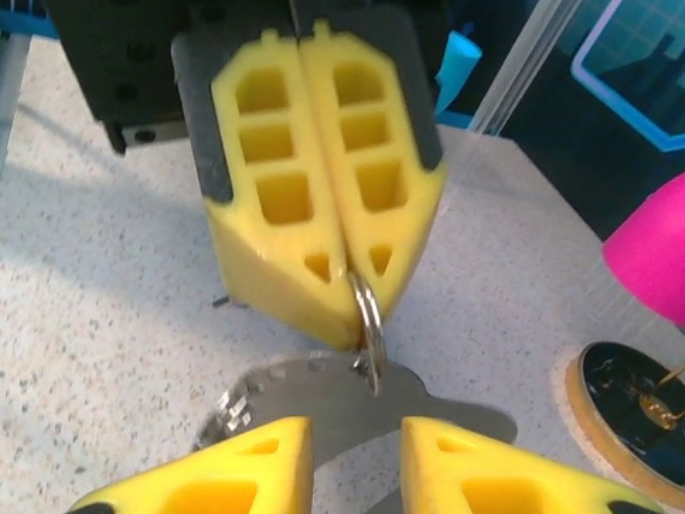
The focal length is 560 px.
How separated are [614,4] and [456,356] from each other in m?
0.602

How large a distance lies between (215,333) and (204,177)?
299 millimetres

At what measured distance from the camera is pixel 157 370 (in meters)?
0.354

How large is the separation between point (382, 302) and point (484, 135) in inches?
32.86

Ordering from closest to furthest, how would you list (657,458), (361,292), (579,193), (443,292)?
(361,292), (657,458), (443,292), (579,193)

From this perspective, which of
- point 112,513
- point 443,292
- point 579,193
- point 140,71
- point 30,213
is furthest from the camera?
point 579,193

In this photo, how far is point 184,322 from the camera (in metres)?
0.389

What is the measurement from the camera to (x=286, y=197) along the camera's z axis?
0.113 m

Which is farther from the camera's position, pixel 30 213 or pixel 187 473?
pixel 30 213

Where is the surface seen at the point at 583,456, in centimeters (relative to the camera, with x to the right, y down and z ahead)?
(19.1, 15.8, 43.8)

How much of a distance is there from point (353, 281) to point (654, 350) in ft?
1.965

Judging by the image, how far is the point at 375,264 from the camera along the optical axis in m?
0.112

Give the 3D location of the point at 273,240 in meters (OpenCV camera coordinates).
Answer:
(-0.013, -0.003, 0.107)

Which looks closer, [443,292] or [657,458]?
[657,458]

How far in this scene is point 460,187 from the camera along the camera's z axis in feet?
2.338

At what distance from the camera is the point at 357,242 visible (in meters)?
0.110

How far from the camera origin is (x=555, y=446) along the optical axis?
0.434 m

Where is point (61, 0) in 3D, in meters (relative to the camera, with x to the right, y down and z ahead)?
(-0.059, -0.054, 0.114)

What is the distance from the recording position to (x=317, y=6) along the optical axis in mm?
120

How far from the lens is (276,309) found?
0.116m

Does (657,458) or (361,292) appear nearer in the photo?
(361,292)

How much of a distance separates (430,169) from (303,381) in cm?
5.1

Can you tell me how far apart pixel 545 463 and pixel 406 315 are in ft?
1.353
